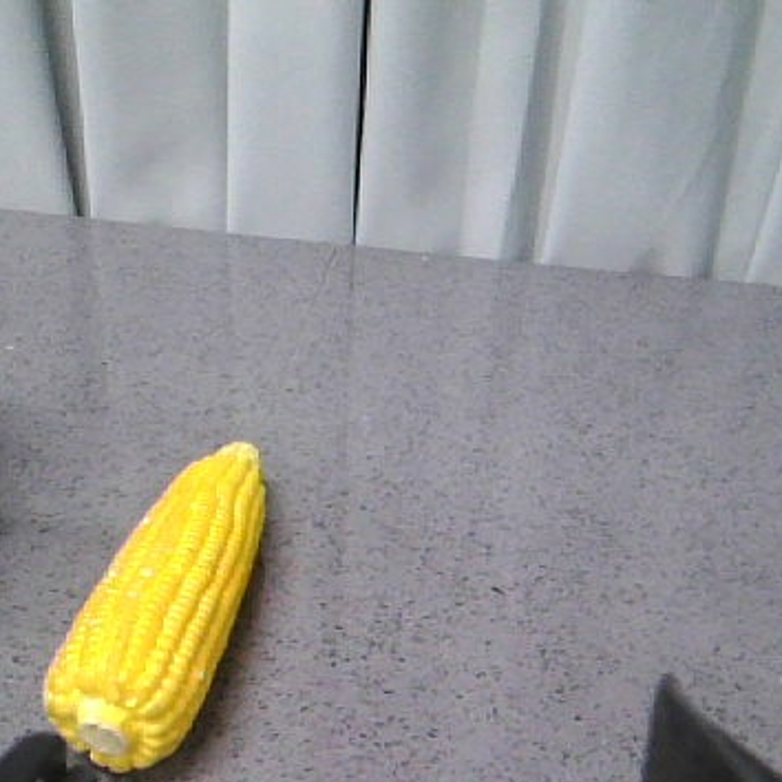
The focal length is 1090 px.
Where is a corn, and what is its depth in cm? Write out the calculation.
Location: (140, 652)
Opposite edges: (106, 570), (228, 631)
Apparent size = sqrt((228 - 106)**2 + (631 - 570)**2) = 136 px
Physical size ~ 4.8 cm
Distance from the camera = focal length * physical size / apparent size = 1090 * 4.8 / 136 = 38.5 cm
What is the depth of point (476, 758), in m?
0.381
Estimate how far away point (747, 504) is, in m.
0.518
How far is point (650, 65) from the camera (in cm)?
65.7
